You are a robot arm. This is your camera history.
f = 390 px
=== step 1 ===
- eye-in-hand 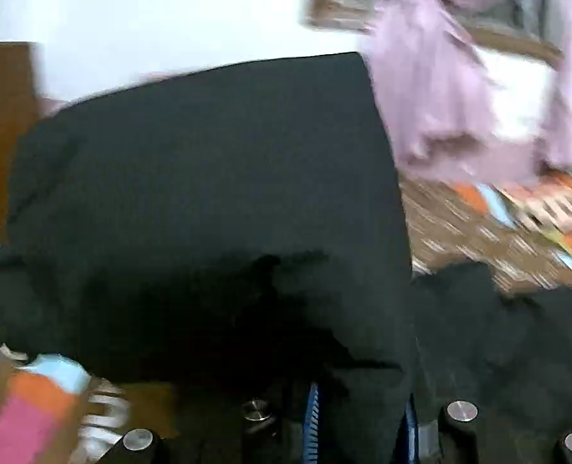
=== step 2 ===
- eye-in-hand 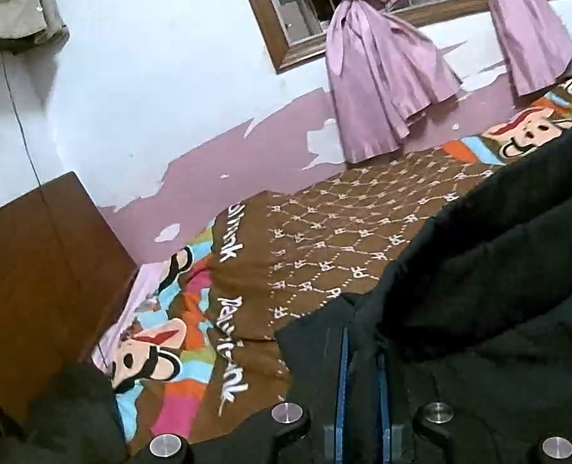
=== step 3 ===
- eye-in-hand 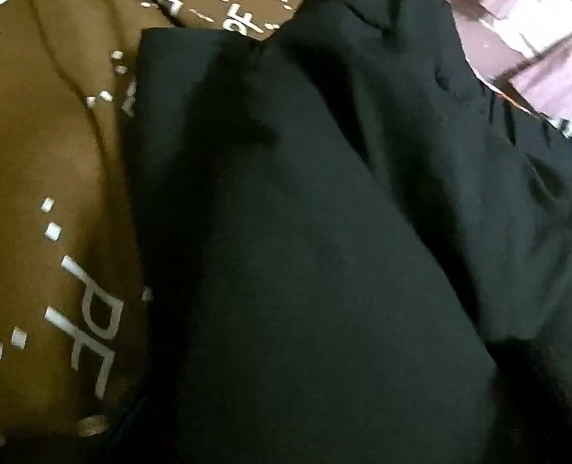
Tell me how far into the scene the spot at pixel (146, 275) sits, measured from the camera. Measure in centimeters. 11.8 cm
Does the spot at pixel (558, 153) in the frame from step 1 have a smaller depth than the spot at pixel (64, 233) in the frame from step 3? no
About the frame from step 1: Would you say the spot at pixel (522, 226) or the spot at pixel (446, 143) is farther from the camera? the spot at pixel (446, 143)
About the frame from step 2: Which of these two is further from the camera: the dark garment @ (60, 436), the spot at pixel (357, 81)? the spot at pixel (357, 81)
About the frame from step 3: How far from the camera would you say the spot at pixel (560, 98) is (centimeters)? 113.7 cm
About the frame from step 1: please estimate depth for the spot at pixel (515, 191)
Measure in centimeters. 104.8 cm
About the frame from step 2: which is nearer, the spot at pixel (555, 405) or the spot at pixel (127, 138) the spot at pixel (555, 405)
